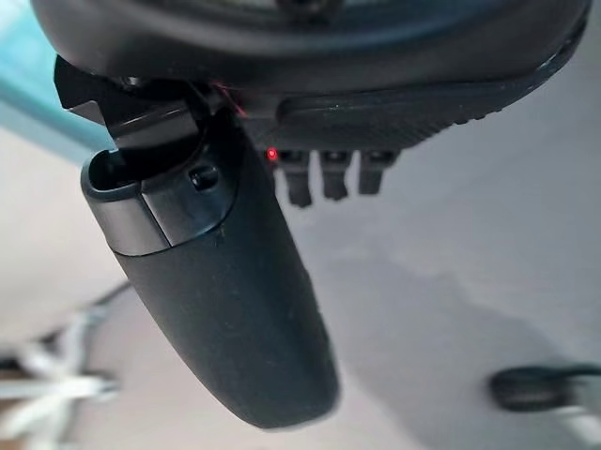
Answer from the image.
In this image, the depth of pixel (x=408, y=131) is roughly 2.8 inches.
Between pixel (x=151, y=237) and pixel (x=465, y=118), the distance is 3.0 inches.
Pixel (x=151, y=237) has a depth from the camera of 2.5 inches.
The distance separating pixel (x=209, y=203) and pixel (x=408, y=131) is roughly 2.0 inches.
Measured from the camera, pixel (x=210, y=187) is 2.4 inches away.
